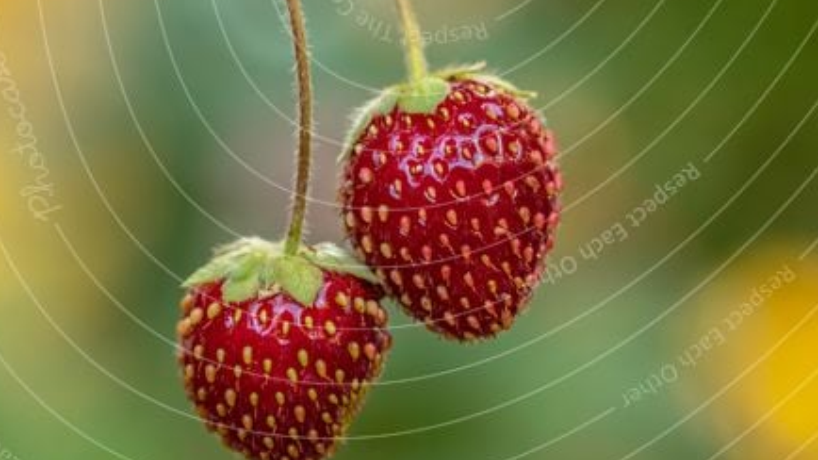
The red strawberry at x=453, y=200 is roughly 0.017 m across.
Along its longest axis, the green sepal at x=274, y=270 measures 0.014 m.
